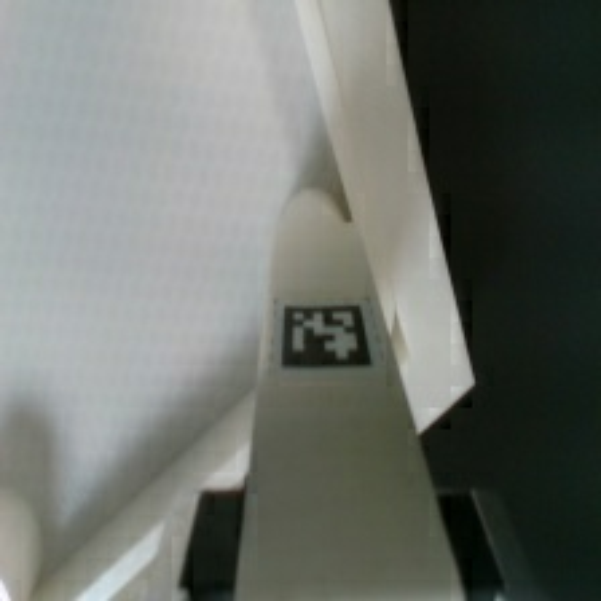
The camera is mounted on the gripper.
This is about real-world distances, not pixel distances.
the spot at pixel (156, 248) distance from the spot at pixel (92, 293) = 3.0 centimeters
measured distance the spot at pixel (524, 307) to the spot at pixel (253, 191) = 12.6 centimeters
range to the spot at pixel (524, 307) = 19.4 centimeters
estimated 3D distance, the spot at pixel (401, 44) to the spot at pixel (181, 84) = 8.7 centimeters
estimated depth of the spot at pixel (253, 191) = 17.6 centimeters
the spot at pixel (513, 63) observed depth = 17.2 centimeters
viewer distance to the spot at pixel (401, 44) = 16.8 centimeters
